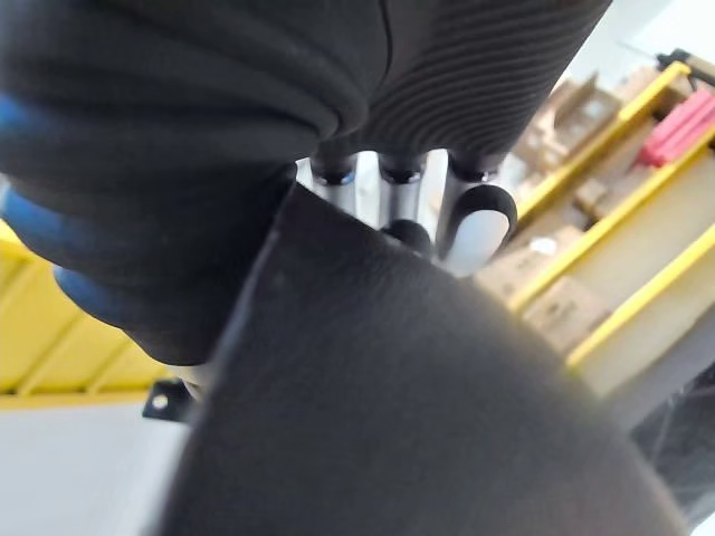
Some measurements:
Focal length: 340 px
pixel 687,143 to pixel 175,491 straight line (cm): 160.4
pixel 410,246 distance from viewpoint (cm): 12.2
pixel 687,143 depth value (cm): 107.6
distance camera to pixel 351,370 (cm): 5.6
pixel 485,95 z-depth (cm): 6.8
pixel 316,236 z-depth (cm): 7.0
